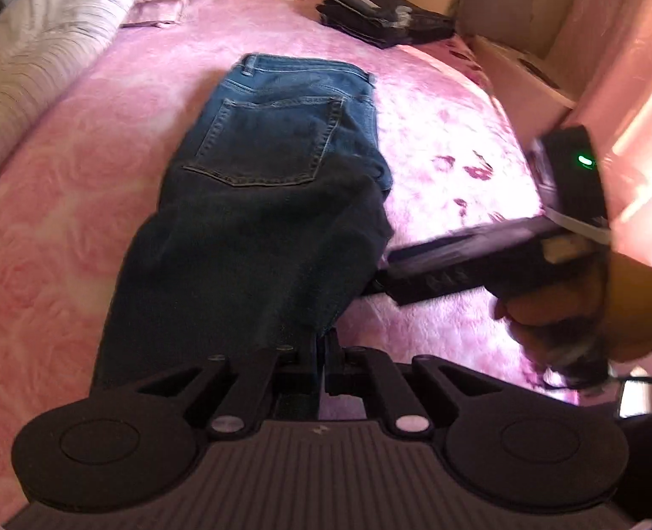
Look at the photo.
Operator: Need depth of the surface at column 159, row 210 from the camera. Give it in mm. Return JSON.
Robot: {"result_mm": 286}
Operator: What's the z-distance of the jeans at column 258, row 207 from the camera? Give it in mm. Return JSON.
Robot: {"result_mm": 281}
